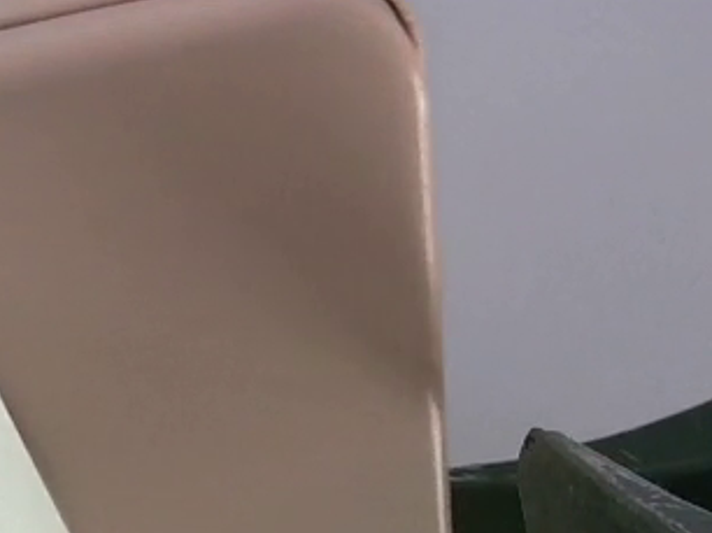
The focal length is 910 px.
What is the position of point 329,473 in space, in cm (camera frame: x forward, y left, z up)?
(15.5, 0.5, -3.6)

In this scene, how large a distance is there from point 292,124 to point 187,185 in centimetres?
1.6

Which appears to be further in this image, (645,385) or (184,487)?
(645,385)

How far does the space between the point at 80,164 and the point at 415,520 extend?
9.1cm

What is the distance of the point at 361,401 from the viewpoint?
0.146m

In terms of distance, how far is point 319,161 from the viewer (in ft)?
0.396

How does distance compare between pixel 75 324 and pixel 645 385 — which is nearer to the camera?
pixel 75 324

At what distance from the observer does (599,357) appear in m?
0.771

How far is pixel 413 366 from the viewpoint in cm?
14.5

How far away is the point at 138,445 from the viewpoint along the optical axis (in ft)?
0.478

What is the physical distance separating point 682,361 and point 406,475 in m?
0.650

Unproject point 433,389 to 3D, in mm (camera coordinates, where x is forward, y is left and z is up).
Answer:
(149, -12, -20)

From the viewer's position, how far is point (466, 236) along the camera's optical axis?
0.780m

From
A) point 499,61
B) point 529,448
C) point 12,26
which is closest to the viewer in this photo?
point 12,26

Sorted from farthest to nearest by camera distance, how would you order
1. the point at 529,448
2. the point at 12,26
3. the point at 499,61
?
the point at 499,61 > the point at 529,448 > the point at 12,26

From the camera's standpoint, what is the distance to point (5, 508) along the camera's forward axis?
353mm

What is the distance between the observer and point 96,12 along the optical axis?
0.368 ft

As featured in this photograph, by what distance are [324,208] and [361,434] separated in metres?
0.044

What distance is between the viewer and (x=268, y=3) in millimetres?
111

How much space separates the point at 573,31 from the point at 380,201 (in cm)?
65.7

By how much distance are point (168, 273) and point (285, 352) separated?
23mm

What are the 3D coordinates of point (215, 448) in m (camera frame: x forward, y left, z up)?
(0.148, 0.023, -0.030)

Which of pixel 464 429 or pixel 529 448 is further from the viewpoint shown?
pixel 464 429
